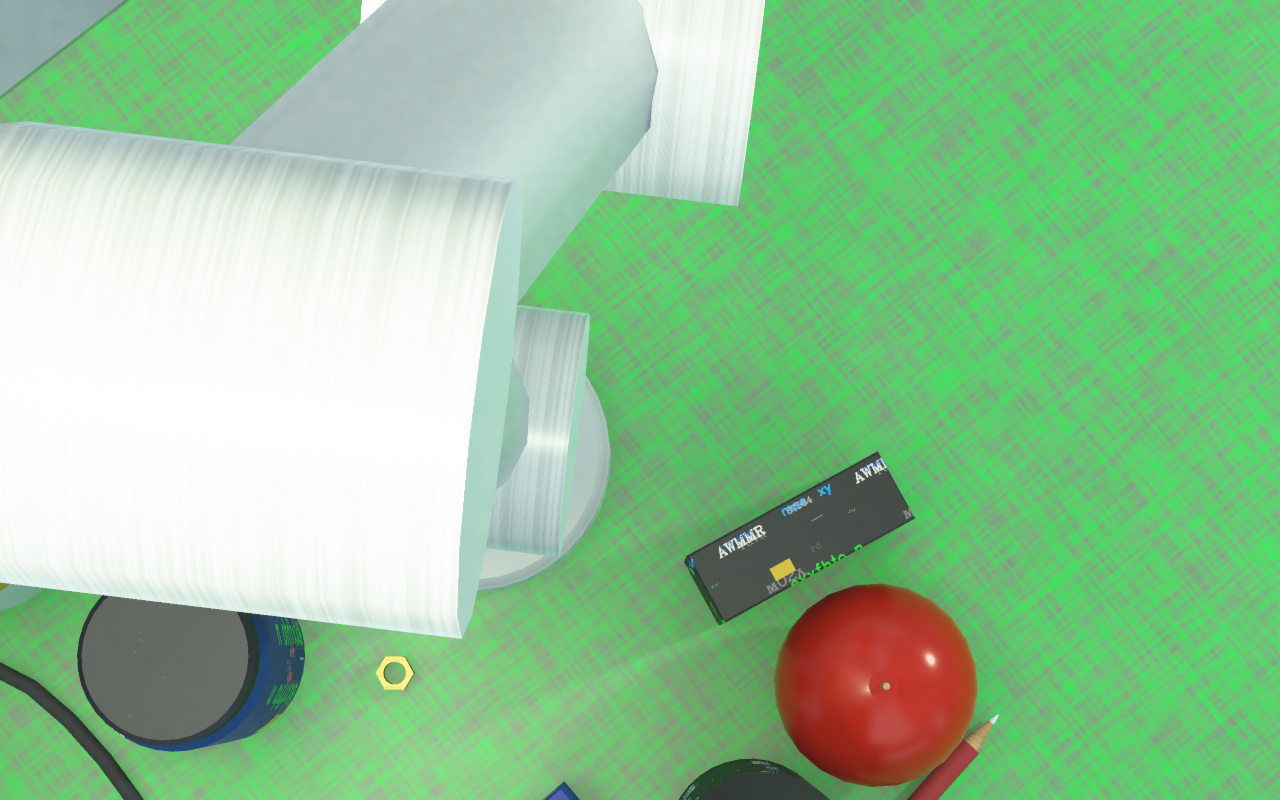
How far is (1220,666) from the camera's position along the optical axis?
39.25 inches

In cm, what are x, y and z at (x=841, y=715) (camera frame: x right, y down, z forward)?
(7.4, 11.6, 92.9)

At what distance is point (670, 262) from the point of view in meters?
1.013

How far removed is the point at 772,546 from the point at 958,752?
12.3 centimetres

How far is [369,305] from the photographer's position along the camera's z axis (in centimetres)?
40.5

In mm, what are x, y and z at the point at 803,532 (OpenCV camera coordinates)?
(60, 49, 935)

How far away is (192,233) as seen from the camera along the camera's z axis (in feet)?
1.348

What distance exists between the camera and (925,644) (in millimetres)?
933

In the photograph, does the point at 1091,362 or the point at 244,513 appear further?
the point at 1091,362

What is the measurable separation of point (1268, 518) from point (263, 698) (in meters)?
0.399

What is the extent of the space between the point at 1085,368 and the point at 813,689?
18.1 centimetres

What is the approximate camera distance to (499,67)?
0.497 meters

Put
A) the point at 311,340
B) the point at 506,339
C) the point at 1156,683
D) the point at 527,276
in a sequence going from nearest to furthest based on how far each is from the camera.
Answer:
the point at 311,340 → the point at 506,339 → the point at 527,276 → the point at 1156,683

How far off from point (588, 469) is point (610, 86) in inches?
17.72

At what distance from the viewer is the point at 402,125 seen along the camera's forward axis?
46.7 centimetres

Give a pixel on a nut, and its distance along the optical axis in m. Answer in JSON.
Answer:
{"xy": [383, 677], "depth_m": 0.990}

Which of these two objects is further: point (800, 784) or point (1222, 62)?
point (1222, 62)

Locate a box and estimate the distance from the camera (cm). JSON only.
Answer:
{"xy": [798, 538], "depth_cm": 93.5}

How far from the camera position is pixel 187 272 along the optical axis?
0.407 metres
